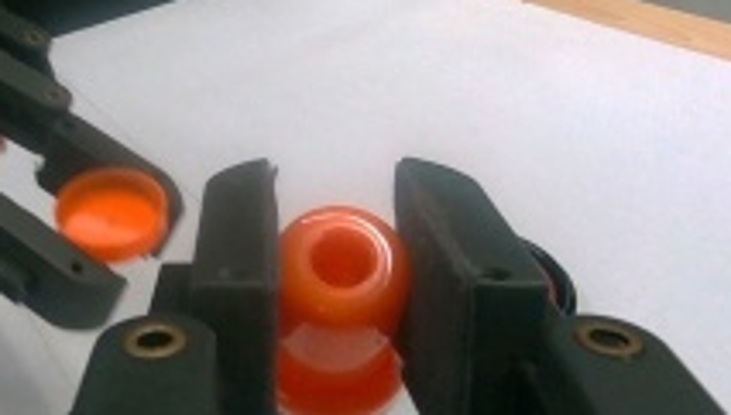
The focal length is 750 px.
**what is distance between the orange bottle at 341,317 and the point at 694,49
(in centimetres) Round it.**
47 cm

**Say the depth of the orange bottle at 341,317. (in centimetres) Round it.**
9 cm

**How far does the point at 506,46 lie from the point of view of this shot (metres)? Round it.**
0.48 m

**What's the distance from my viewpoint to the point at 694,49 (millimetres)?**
502 mm

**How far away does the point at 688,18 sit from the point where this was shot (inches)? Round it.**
22 in

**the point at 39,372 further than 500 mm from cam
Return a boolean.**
False

